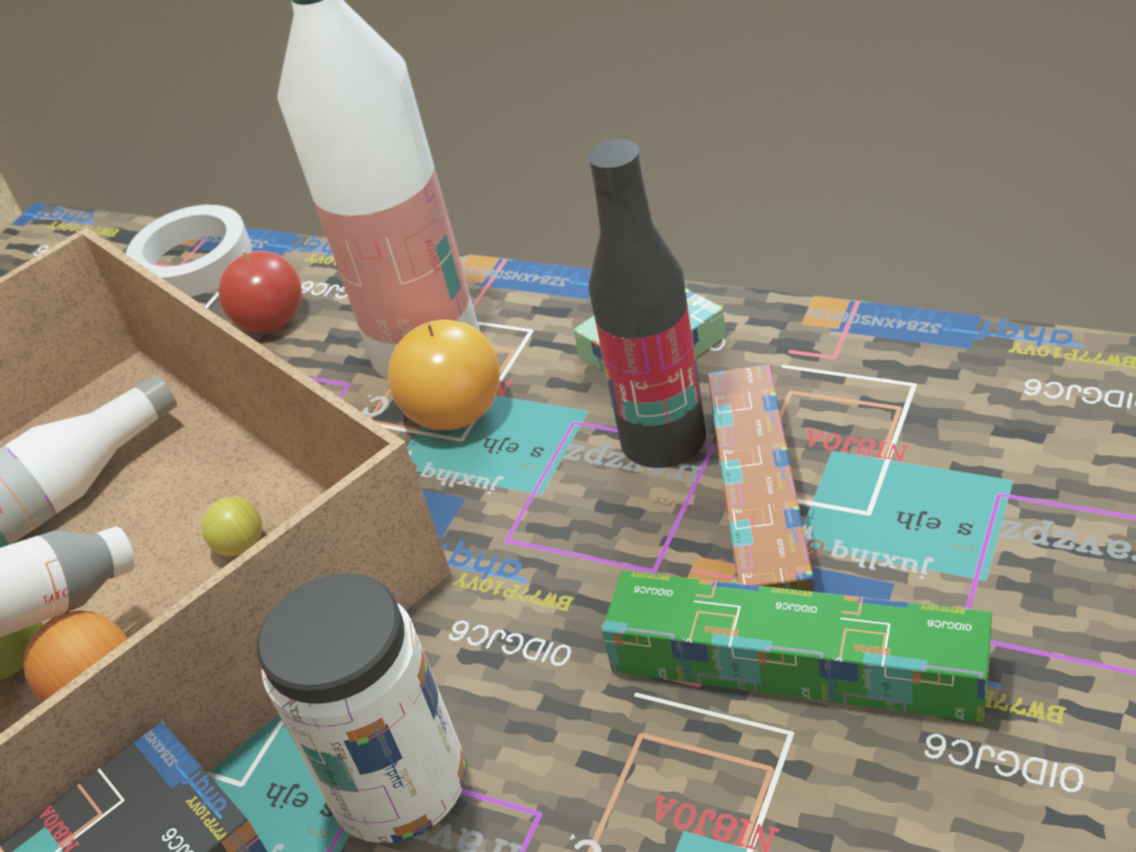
the box located at x=802, y=644 vs point x=157, y=284 nearer: the box located at x=802, y=644
relative depth point x=805, y=288 wrt the bottle located at x=70, y=456: 149 cm
farther one between point x=971, y=12 and point x=29, y=701: point x=971, y=12
